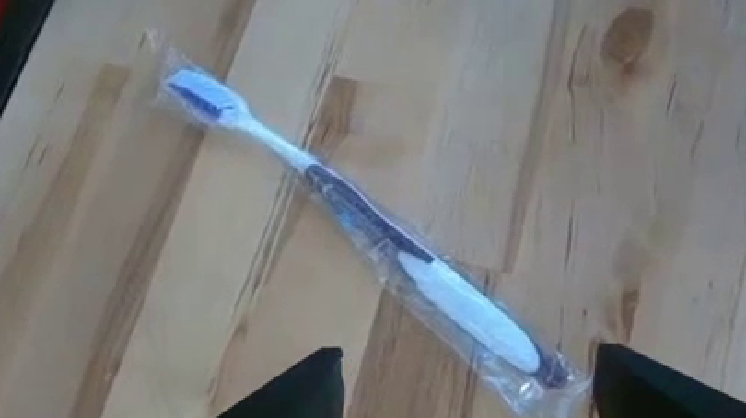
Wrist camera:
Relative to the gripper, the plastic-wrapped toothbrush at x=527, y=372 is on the right.
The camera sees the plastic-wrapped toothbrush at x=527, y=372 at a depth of 19.8 cm.
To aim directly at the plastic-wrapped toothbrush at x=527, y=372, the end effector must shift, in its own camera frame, down.
